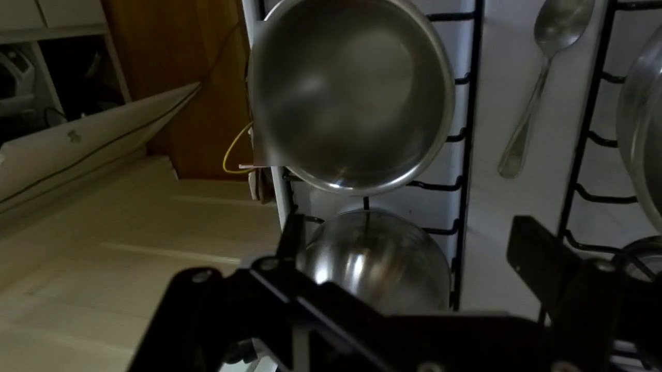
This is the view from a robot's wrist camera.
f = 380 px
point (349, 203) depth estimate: 49.3 cm
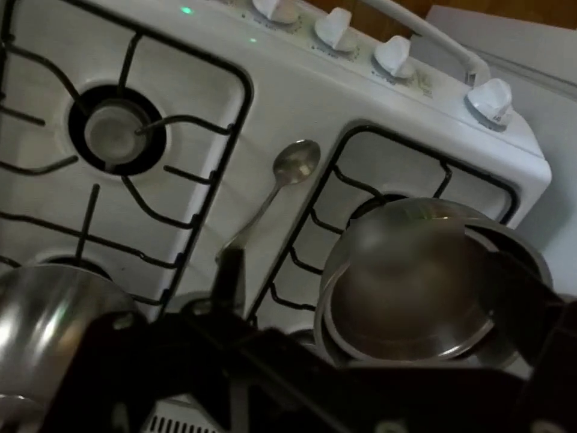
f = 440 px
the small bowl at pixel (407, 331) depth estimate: 48.9 cm
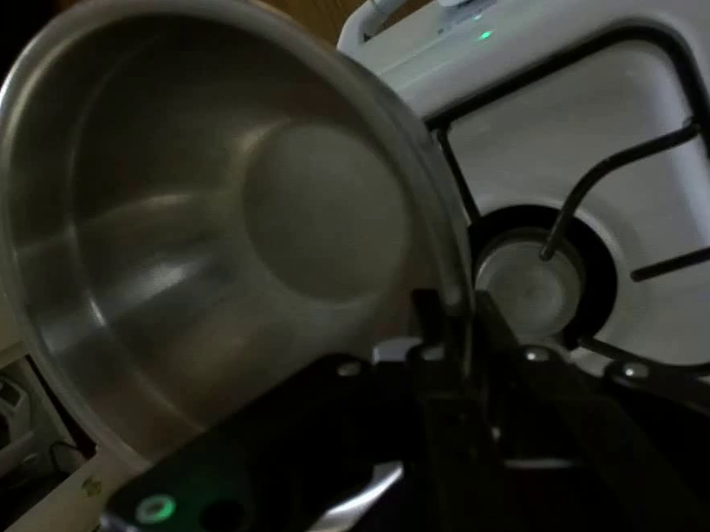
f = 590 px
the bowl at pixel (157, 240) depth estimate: 24.2 cm
